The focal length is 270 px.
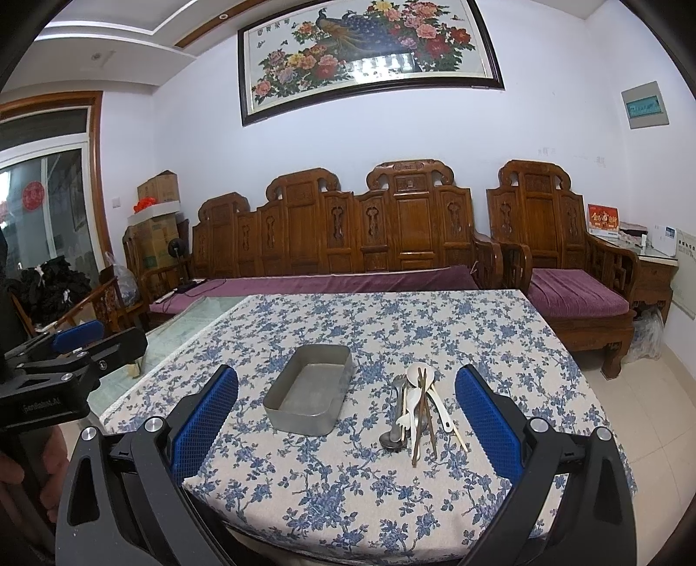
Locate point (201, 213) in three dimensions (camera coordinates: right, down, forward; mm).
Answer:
(-1197, -660, 1916)

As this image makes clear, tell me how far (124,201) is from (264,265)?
1.566 metres

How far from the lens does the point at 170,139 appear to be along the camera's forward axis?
1.794 m

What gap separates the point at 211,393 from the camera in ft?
0.289

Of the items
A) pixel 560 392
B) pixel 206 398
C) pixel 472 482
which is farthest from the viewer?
pixel 560 392

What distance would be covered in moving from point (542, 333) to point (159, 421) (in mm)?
754

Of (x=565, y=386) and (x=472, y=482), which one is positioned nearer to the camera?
(x=472, y=482)

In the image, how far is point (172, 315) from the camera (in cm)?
139.5

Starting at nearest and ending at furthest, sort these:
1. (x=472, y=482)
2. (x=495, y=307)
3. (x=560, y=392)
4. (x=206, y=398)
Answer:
(x=206, y=398), (x=472, y=482), (x=560, y=392), (x=495, y=307)

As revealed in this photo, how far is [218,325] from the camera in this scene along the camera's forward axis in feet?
2.800

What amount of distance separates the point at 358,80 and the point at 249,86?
835mm

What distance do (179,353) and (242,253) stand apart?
127.9cm

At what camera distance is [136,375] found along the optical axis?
1.908ft

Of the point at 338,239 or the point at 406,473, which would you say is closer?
the point at 406,473

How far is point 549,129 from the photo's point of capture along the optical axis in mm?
1067

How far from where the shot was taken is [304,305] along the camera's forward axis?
3.062 feet

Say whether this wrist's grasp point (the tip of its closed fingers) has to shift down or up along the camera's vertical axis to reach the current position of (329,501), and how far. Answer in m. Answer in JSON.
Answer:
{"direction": "down", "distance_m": 0.244}

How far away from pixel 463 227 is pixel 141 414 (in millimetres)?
1641

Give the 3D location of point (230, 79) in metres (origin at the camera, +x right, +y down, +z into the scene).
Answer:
(-0.923, -1.700, 1.470)

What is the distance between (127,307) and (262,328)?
5.030 feet

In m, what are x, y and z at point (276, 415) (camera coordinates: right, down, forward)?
(-0.115, 0.200, 0.400)

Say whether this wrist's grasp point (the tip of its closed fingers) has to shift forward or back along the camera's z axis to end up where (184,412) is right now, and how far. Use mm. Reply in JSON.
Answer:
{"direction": "back", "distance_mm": 54}

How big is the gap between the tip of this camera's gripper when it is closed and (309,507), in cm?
29.3

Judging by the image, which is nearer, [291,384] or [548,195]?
[291,384]

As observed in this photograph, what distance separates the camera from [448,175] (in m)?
1.370

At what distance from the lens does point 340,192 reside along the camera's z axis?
1.588 m

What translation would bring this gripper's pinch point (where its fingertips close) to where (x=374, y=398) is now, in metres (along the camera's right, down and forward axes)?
(0.051, 0.159, 0.346)
